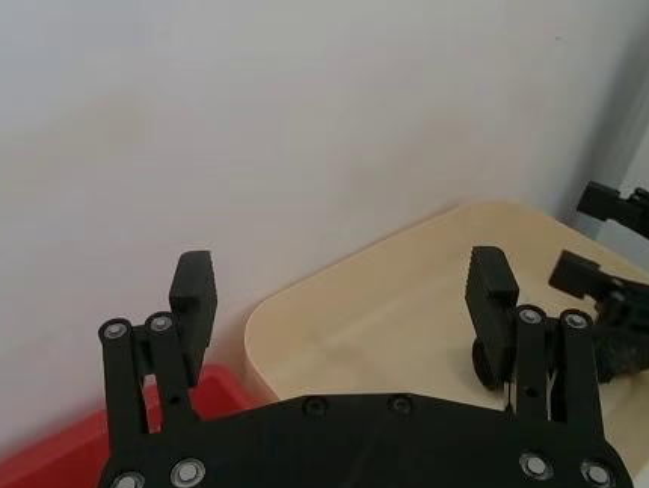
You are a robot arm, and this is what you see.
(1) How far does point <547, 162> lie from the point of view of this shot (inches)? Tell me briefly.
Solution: 30.8 inches from the camera.
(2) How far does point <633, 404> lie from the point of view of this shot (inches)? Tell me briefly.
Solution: 20.3 inches from the camera.
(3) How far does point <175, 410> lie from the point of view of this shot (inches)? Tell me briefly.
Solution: 5.2 inches from the camera.
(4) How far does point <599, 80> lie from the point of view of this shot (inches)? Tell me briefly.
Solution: 30.6 inches from the camera.
